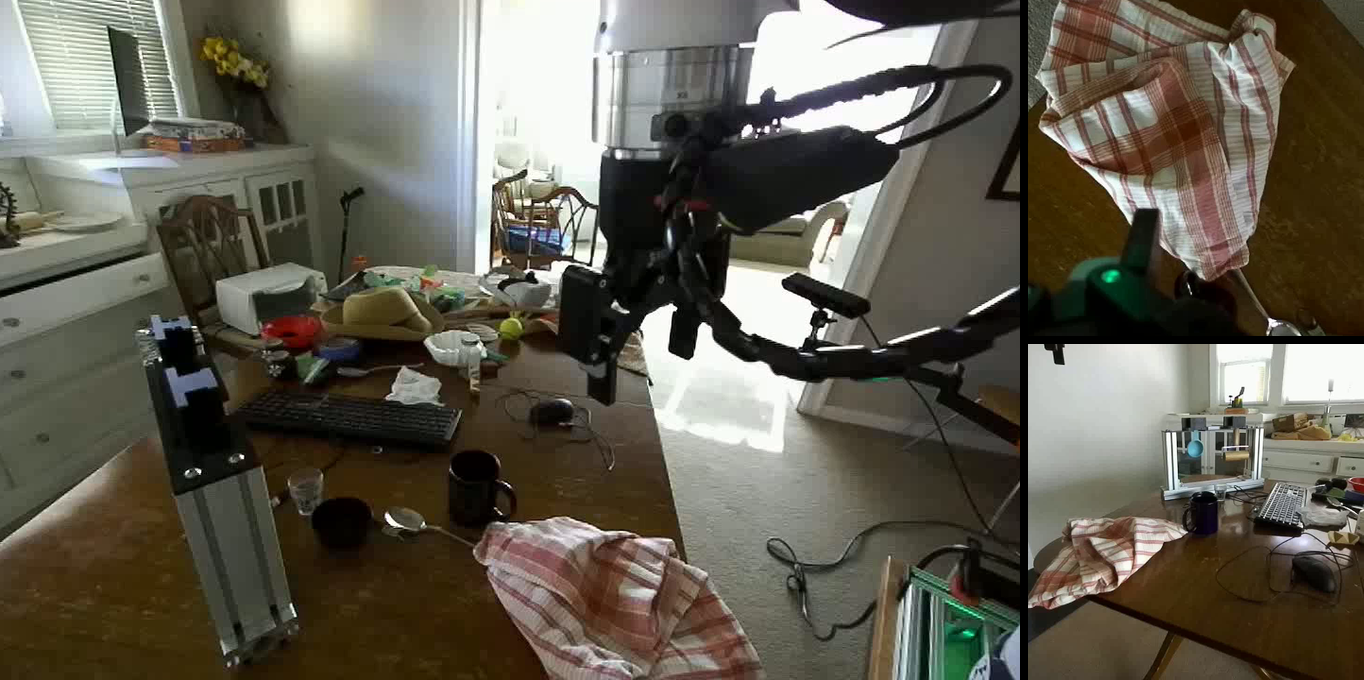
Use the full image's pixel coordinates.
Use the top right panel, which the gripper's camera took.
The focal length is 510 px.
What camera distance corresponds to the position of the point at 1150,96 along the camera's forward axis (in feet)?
1.790

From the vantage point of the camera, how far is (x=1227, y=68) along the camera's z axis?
1.750 ft

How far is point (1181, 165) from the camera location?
56.1 cm

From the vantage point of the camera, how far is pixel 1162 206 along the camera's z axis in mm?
571

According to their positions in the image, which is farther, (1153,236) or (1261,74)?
(1261,74)

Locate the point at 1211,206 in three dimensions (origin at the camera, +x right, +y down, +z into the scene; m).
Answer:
(0.018, 0.044, 0.573)

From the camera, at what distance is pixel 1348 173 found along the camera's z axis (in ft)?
1.982

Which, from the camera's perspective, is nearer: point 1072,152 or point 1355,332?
point 1072,152

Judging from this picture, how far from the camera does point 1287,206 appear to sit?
62.6 cm

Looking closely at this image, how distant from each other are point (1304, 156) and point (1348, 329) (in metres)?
0.244

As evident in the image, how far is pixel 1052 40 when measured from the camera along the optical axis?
0.584 meters

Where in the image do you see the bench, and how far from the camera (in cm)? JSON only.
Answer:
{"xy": [1346, 180], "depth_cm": 60.7}

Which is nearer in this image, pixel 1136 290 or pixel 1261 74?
pixel 1136 290

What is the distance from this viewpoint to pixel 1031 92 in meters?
1.430

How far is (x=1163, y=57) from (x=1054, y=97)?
5.41 inches

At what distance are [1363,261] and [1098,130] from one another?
0.363 meters

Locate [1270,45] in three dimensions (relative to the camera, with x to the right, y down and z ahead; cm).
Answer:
(7.6, -12.4, 51.5)

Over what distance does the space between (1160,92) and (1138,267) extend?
0.439m
